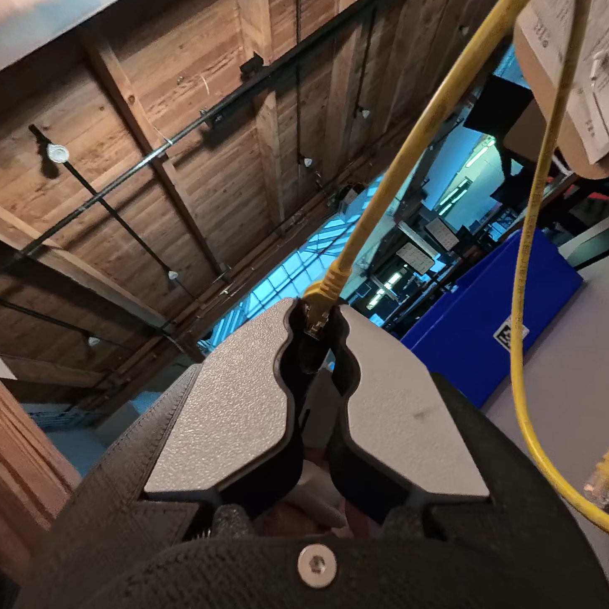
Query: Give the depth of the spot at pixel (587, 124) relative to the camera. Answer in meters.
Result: 0.355 meters.
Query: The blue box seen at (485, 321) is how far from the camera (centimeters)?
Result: 39.3 centimeters.
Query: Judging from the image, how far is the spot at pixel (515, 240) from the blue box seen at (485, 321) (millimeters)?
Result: 115 millimeters.
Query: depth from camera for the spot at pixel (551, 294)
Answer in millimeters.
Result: 413 millimeters.
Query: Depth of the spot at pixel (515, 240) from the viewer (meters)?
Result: 0.422 meters.
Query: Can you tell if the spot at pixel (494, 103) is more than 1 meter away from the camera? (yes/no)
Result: Yes.
